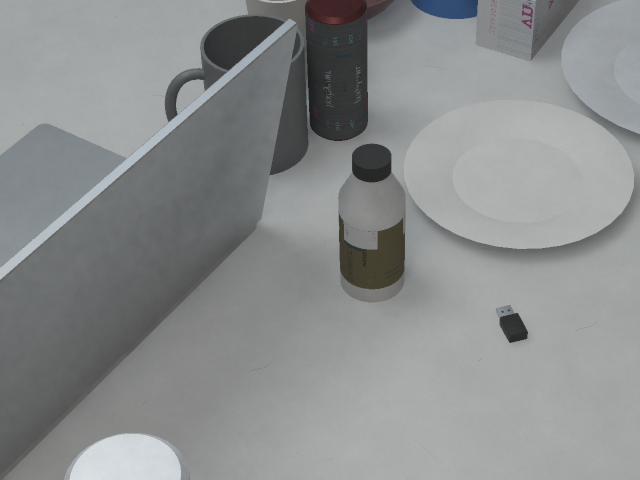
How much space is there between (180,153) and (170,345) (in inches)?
7.72

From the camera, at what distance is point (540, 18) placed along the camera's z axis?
4.529ft

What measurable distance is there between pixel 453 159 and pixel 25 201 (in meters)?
0.374

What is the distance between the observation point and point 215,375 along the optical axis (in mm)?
1118

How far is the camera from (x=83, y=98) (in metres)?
1.376

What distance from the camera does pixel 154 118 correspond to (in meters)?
1.351

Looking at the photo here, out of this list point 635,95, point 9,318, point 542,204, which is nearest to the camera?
point 9,318

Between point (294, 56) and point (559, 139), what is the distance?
24.7cm

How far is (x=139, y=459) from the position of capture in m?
0.767

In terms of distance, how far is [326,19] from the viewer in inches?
48.40

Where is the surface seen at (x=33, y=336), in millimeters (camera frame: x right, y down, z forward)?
(-189, 64, 963)

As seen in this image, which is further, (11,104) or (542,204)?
(11,104)

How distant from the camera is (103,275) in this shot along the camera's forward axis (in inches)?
39.71

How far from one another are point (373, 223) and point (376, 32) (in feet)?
1.251

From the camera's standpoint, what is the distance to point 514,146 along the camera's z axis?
1.301 m

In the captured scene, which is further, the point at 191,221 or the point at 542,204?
the point at 542,204

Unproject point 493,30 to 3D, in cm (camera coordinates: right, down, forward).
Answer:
(16.6, -20.0, 139.8)
